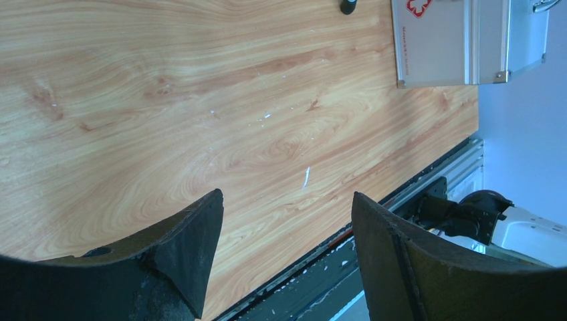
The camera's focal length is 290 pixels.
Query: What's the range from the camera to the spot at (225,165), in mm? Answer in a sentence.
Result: The camera sees the spot at (225,165) at a depth of 332 millimetres.
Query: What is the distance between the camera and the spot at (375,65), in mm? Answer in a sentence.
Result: The z-distance from the camera to the spot at (375,65) is 456 millimetres.
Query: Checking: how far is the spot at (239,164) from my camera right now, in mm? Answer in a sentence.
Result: Looking through the camera, the spot at (239,164) is about 342 millimetres away.
